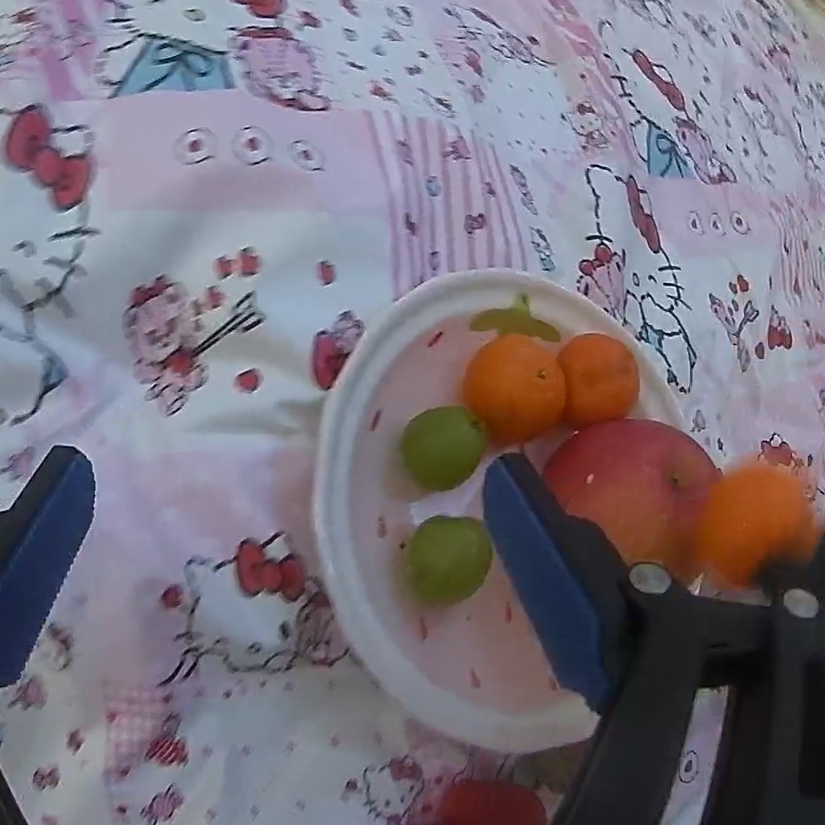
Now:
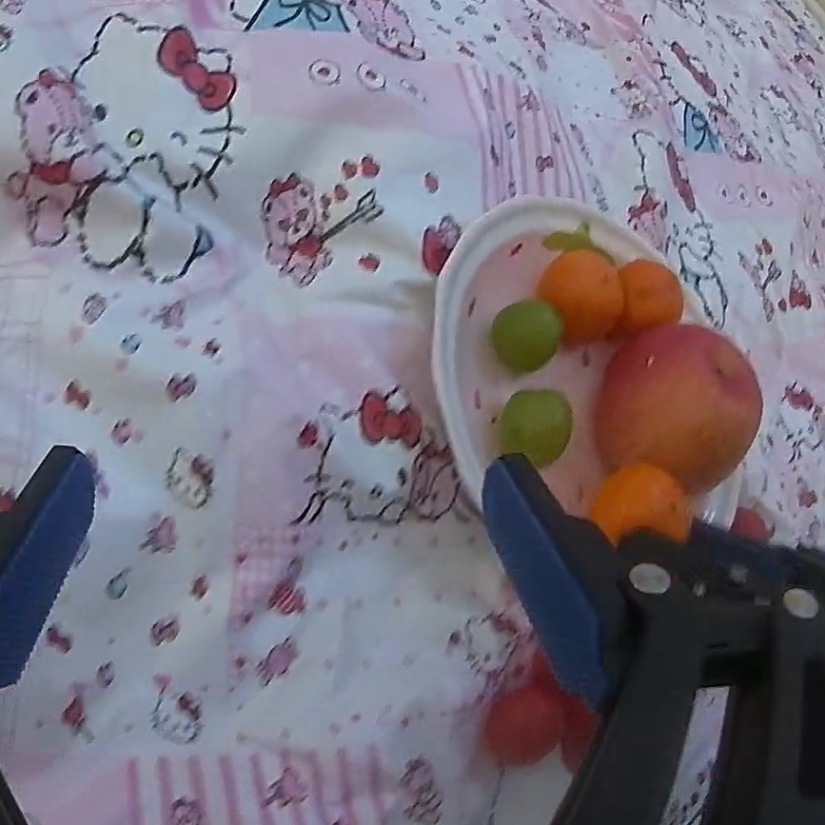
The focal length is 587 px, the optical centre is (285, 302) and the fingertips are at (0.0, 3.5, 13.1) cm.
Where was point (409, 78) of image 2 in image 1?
[304, 139]
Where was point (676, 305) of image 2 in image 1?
[629, 389]
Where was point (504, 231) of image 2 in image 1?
[421, 320]
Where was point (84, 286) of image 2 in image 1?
out of view
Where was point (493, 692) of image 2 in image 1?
out of view
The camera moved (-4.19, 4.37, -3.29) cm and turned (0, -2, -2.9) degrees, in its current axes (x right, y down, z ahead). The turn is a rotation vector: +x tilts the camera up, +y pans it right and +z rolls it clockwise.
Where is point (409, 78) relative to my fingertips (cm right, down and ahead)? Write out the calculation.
Match in image 1: (304, 139)
Lens distortion: too large to triangulate
Estimated depth ≈ 27.6 cm
Right of the camera ≈ 6.2 cm
Down from the camera ≈ -11.3 cm
From the fingertips = (right, down, depth) − fingertips = (6.2, -11.3, 27.6) − (0.0, 3.5, 13.1) = (6.2, -14.8, 14.5) cm
Between the fingers? no
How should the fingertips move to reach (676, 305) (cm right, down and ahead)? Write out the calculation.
Match in image 1: (629, 389)
Lens distortion: too large to triangulate
Estimated depth ≈ 24.9 cm
Right of the camera ≈ 19.7 cm
Down from the camera ≈ 0.2 cm
From the fingertips = (right, down, depth) − fingertips = (19.7, 0.2, 24.9) − (0.0, 3.5, 13.1) = (19.7, -3.3, 11.8) cm
Between the fingers? no
